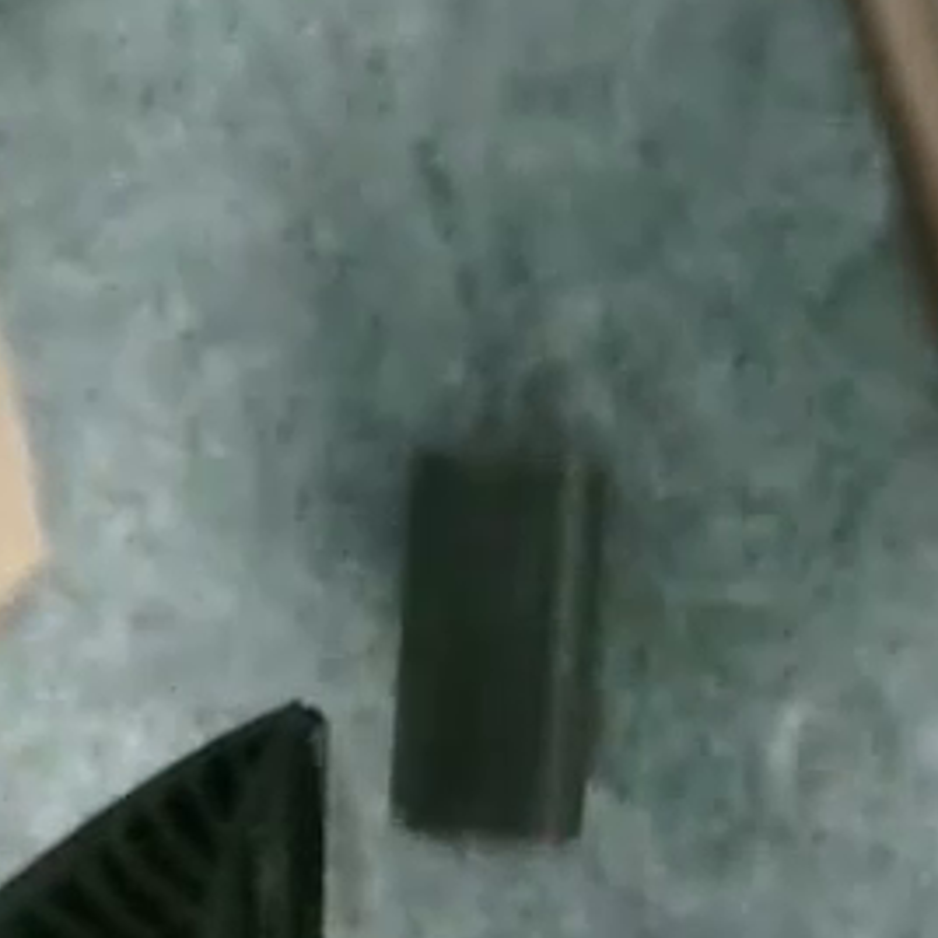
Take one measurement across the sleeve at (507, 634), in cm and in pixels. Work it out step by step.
Physical size: about 1.8 cm
Edges: (401, 630), (601, 639)
Size in the image = sqrt((601 - 401)^2 + (639 - 630)^2) = 200 px
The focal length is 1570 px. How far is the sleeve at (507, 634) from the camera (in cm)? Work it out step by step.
Depth = focal length * physical size / size in the image = 1570 * 1.8 / 200 = 14.1 cm
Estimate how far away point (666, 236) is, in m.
0.149
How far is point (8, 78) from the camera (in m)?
0.145
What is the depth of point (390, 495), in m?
0.147
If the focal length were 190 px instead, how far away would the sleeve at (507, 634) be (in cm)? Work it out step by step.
Depth = focal length * physical size / size in the image = 190 * 1.8 / 200 = 1.7 cm
